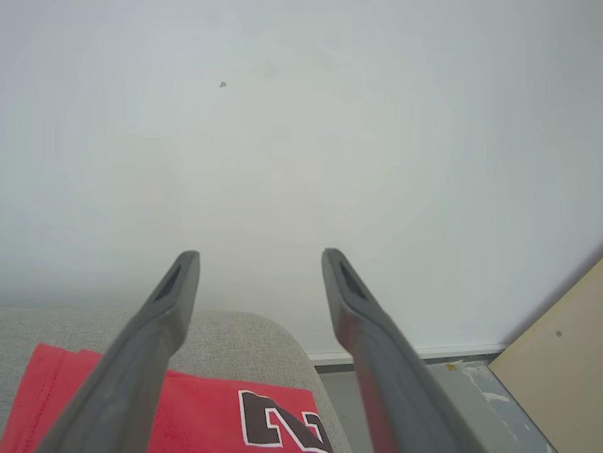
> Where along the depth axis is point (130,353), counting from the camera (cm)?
6.3 centimetres
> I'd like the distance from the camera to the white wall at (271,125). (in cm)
33.9 centimetres
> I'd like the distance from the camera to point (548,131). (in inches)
17.6 inches
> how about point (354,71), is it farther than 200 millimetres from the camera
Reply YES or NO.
YES
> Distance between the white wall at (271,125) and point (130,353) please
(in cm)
30.8 centimetres
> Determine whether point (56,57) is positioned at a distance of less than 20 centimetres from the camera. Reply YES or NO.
NO
